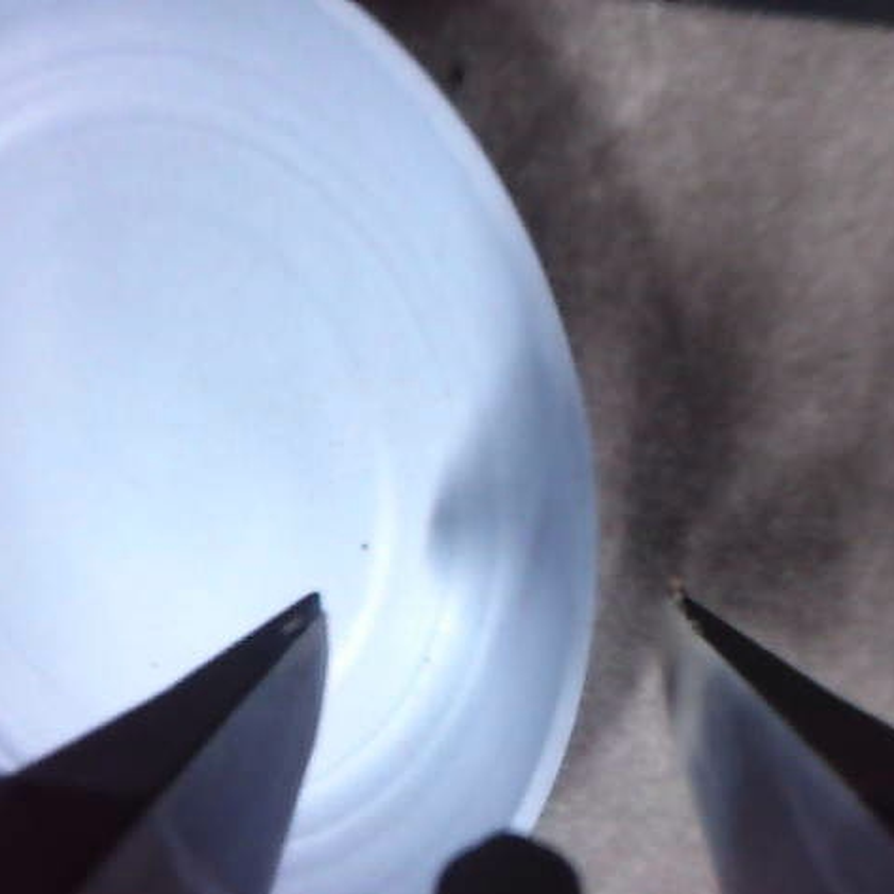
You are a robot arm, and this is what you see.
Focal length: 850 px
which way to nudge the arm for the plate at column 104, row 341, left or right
Pretty sure it's left.
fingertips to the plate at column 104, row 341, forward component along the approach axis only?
Estimated 6.6 centimeters.
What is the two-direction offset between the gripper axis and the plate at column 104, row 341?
Move the gripper 8.0 centimeters to the left and 3.0 centimeters up.
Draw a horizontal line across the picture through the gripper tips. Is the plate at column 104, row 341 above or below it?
The plate at column 104, row 341 appears above the gripper tips in the picture.
